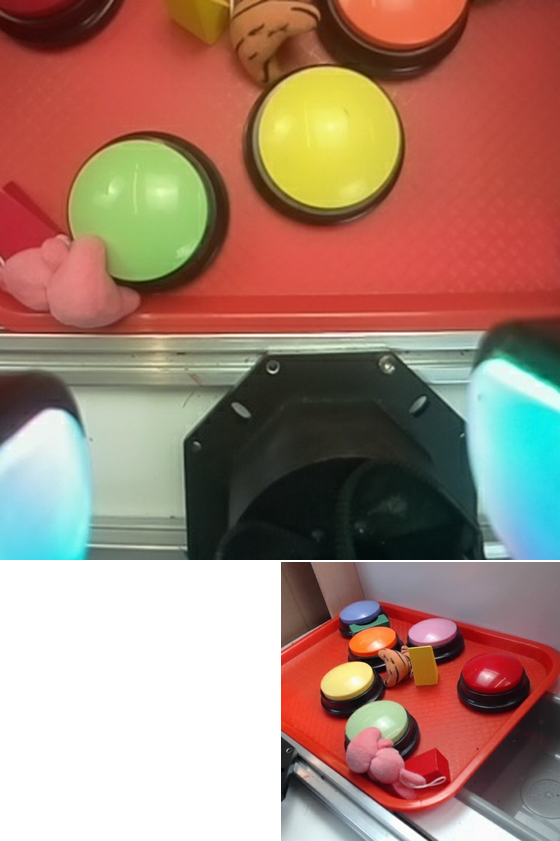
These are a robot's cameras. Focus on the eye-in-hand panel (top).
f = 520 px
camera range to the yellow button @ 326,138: 25.5cm
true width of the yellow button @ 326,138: 8.1cm
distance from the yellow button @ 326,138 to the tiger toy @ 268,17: 6.4cm
